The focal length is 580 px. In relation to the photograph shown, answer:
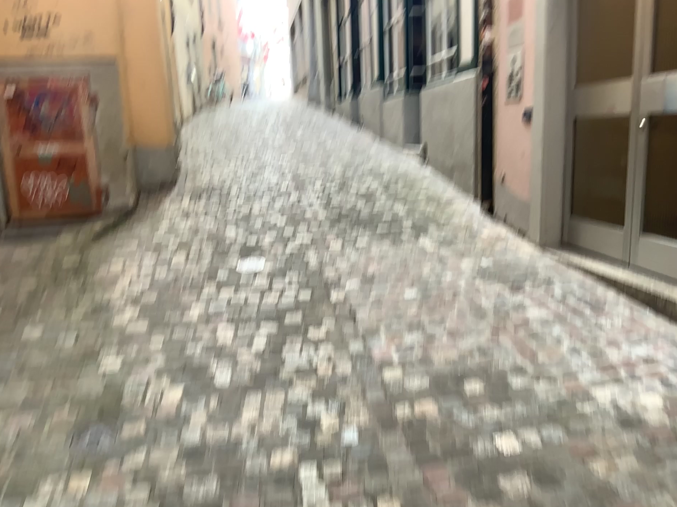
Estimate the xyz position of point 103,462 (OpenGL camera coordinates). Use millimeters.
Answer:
(-811, -724, -1999)

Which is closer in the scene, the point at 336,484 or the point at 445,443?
the point at 336,484

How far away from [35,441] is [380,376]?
137cm

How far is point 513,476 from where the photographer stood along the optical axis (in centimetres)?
190

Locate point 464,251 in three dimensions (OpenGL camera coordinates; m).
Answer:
(0.91, 0.01, -4.20)

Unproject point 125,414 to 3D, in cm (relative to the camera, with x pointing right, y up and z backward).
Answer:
(-84, -63, -228)

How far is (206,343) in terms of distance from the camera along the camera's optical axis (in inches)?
113

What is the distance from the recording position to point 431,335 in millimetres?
2929

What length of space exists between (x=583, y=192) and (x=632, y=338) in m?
2.03

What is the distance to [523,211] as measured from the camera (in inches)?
172

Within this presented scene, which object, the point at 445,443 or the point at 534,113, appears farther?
the point at 534,113

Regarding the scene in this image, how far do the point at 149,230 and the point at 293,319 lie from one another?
2.24m

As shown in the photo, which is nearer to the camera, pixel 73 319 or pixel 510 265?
pixel 73 319

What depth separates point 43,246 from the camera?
4.49 meters

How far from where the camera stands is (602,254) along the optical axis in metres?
3.68

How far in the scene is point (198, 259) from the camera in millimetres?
4109

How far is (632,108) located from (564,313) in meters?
1.24

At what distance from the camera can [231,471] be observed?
195cm

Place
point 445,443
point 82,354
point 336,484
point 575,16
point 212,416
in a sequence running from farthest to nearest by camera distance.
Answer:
point 575,16, point 82,354, point 212,416, point 445,443, point 336,484

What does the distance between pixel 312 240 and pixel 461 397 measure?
7.72 feet

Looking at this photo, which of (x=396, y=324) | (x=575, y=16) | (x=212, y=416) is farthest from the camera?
(x=575, y=16)

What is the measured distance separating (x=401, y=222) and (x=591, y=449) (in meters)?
3.11

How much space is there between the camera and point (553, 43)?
3.88 m
